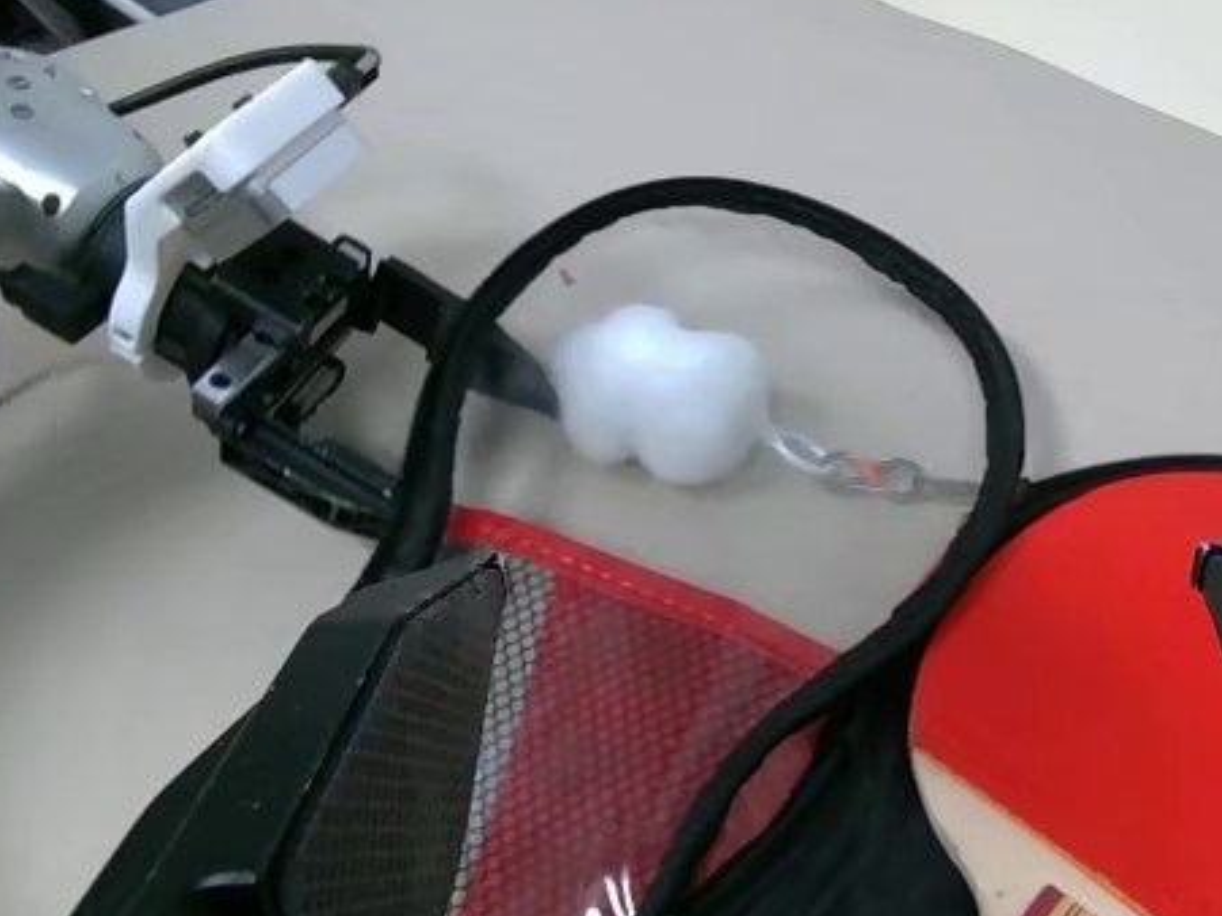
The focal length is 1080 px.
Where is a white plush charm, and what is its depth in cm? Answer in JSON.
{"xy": [670, 397], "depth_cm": 32.0}
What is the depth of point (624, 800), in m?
0.252
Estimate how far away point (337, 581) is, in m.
0.315
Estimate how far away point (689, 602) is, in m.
0.280
